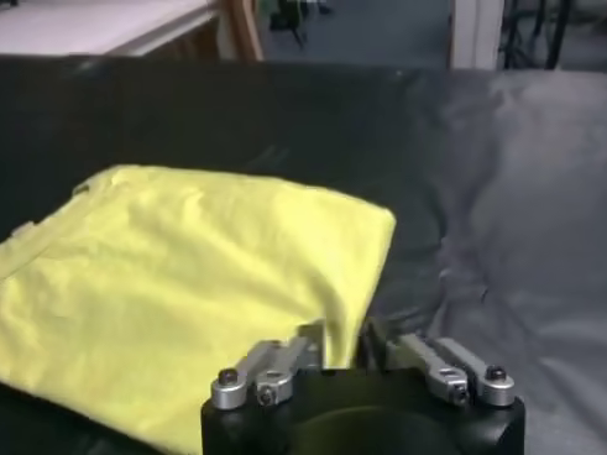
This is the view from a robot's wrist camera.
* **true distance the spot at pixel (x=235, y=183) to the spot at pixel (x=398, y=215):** 12.7cm
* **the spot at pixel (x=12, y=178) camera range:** 45.9cm
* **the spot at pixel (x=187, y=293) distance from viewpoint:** 26.6cm
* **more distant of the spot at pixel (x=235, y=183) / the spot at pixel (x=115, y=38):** the spot at pixel (x=115, y=38)
